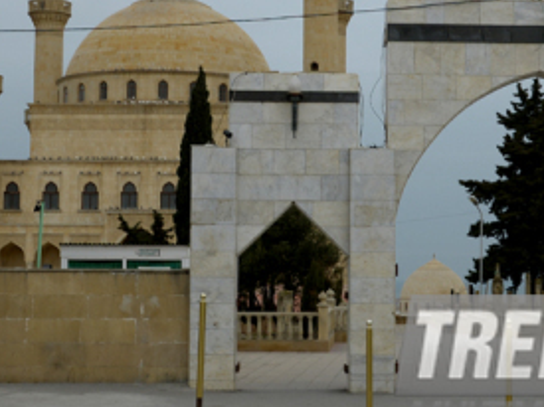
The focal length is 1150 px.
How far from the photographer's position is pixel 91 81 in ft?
239

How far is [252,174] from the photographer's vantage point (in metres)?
17.0

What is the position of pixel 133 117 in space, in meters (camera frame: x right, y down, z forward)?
(-8.27, -5.17, 68.97)

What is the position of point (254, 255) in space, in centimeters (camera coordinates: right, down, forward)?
(-52, 154, 3408)

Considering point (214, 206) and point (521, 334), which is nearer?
point (214, 206)

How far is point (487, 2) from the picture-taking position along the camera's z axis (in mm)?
16871

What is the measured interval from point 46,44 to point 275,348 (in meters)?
45.6

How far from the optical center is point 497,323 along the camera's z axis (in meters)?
25.0

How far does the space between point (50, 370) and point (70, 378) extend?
323 millimetres

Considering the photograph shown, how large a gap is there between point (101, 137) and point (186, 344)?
52.4 metres

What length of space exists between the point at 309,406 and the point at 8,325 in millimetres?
5300

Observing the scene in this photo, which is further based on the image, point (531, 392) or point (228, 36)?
point (228, 36)

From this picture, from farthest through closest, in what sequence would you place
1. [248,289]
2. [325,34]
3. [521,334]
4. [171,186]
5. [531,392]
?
[171,186]
[325,34]
[248,289]
[521,334]
[531,392]

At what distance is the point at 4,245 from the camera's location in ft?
213

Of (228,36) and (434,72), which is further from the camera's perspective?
(228,36)

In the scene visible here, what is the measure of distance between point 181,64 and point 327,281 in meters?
39.1

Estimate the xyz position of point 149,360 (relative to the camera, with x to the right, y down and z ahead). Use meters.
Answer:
(-1.86, 2.39, 17.72)

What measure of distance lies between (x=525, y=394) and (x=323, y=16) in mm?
34543

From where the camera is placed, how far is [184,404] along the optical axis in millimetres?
15046

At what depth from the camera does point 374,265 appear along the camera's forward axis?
54.7 ft

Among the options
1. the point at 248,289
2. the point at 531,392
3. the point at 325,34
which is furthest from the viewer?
the point at 325,34

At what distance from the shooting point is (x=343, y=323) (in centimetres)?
3280

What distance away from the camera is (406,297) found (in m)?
53.9
